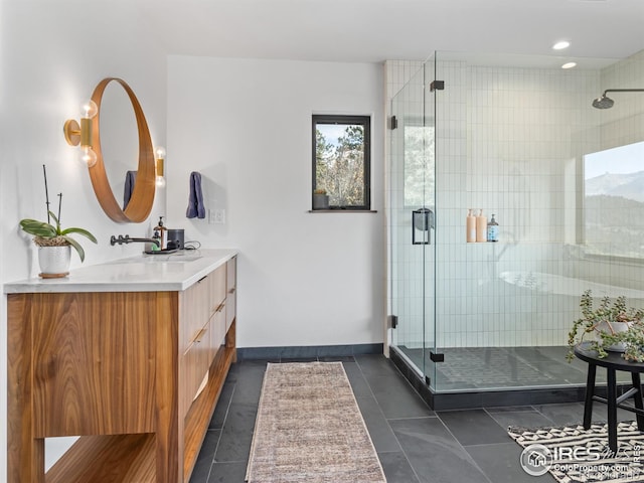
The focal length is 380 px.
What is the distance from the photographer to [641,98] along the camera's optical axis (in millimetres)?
2568

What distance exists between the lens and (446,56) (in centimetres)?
249

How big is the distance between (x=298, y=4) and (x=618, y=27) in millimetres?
2222

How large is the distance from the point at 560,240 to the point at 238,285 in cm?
244

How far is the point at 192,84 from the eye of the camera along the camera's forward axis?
3.16 metres

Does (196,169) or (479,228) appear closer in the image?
(479,228)

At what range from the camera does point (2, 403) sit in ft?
4.25

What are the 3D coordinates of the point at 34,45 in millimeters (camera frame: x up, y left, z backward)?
(773, 1135, -1517)

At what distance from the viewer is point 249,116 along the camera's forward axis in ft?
10.5

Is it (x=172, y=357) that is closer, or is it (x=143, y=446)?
(x=172, y=357)

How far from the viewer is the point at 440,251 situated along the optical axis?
2.59 metres

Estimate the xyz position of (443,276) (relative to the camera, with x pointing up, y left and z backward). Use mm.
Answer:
(-236, -825, -2611)

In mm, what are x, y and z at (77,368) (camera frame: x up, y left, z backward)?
(-445, 853, -1342)

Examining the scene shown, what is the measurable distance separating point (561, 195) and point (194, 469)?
2.76 meters

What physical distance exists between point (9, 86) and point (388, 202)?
2.55m

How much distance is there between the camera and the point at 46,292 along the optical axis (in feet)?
4.37

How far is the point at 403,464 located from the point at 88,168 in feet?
6.76

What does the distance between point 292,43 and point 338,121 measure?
73 centimetres

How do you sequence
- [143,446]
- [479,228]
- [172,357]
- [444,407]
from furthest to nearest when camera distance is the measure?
[479,228], [444,407], [143,446], [172,357]

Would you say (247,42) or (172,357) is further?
(247,42)

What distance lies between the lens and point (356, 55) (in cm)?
314

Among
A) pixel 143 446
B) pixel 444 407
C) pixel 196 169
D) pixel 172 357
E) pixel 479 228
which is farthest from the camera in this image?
pixel 196 169

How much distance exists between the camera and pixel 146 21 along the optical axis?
2598 millimetres
